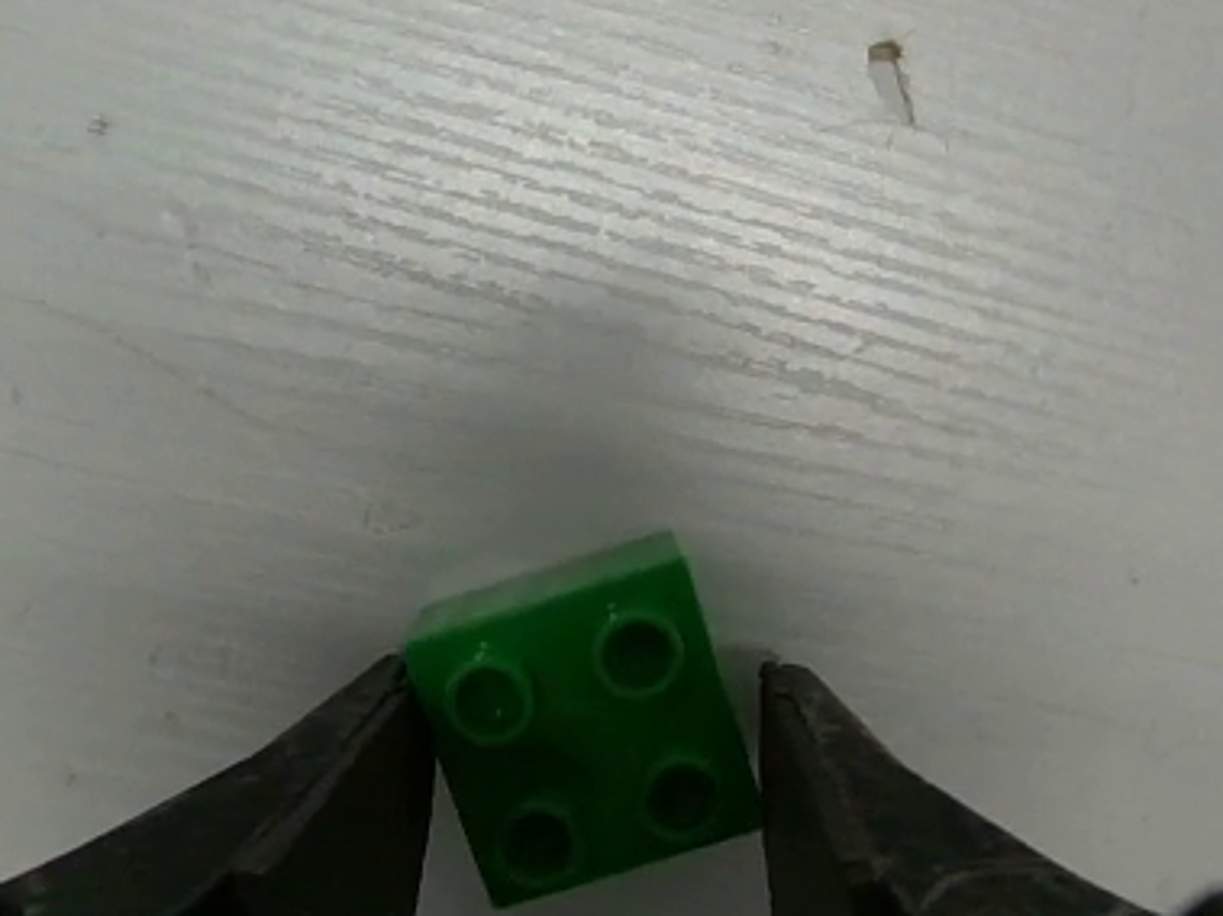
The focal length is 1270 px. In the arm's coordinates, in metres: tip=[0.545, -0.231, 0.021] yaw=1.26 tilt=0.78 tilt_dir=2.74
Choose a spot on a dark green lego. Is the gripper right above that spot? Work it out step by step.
Dark green lego: pixel (592, 772)
Going straight down, the gripper lands at: (595, 693)
Error right in the image ≈ -0.001 m
Error up in the image ≈ -0.006 m
Image right, in the arm's axes = (cos(yaw), sin(yaw)) = (cos(1.26), sin(1.26)) = (0.306, 0.952)
Image up, in the arm's axes = (-sin(yaw), cos(yaw)) = (-0.952, 0.306)
Move = error right · image right + error up · image up = -0.001 · (0.306, 0.952) + (-0.006) · (-0.952, 0.306) = (0.005, -0.003) m
Goal = tip + move = (0.545, -0.231) + (0.005, -0.003) = (0.550, -0.234) m
Distance to move = √(0.005² + (-0.003)²) = 0.006 m
Lined up (within 0.02 m)? 0.006 < 0.02, so yes
